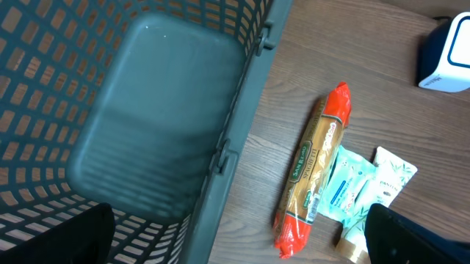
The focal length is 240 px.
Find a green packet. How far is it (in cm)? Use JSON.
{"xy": [353, 171], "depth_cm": 42.3}
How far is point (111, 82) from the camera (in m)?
0.434
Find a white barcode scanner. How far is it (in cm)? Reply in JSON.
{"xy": [444, 56], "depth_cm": 42.8}
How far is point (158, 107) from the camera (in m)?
0.434
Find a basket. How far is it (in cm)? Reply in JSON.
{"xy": [134, 75], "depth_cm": 44.1}
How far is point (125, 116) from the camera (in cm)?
43.0
